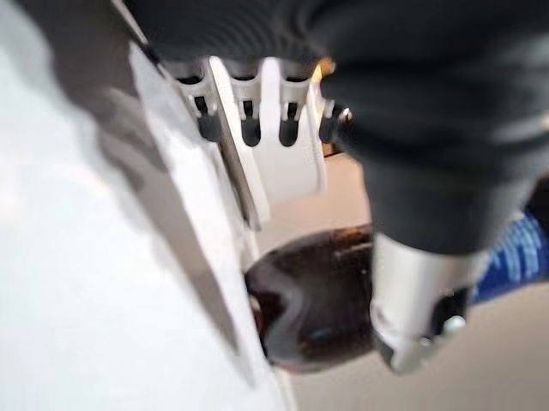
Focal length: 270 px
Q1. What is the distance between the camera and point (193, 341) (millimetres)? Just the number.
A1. 74

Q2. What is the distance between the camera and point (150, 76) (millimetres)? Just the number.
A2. 105

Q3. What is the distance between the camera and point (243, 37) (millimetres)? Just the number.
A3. 66

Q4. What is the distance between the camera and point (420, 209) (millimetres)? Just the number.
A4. 61

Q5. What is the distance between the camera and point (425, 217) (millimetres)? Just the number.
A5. 61

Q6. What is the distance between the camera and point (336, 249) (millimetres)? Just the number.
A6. 158

